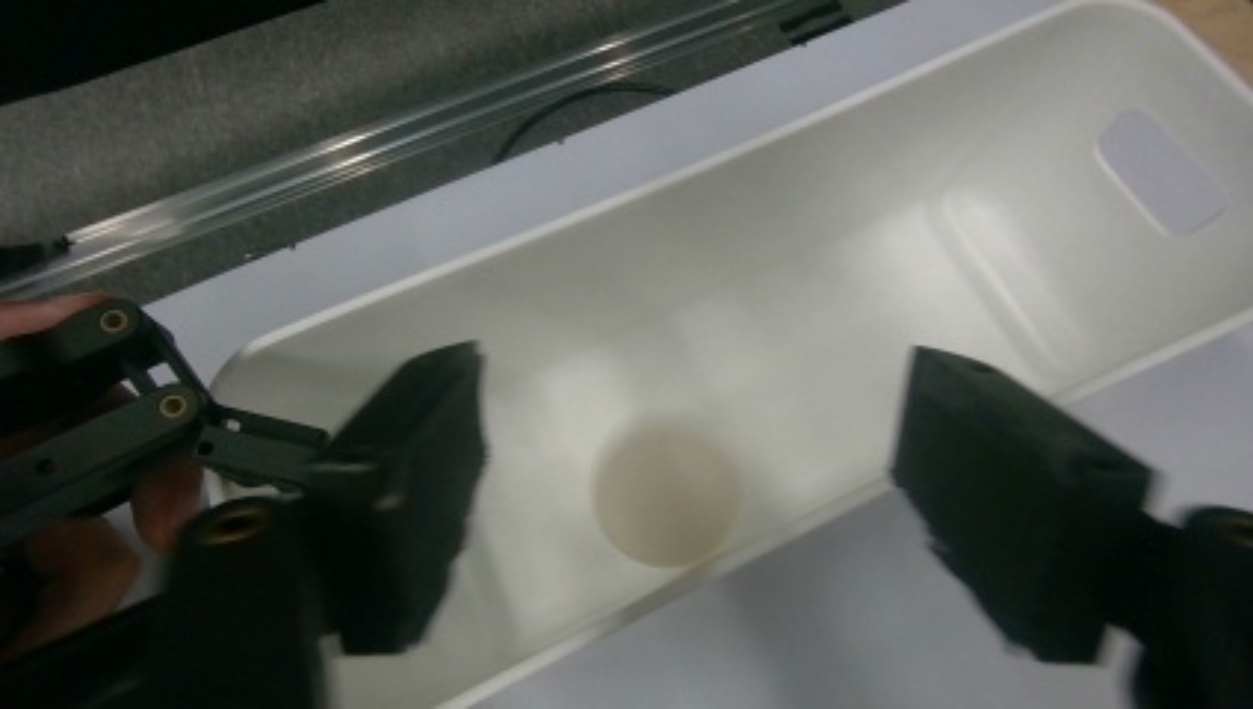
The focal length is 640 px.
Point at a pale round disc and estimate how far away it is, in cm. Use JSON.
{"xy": [666, 494], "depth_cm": 23.4}
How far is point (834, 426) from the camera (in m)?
0.238
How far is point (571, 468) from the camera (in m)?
0.239
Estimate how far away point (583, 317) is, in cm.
22.1
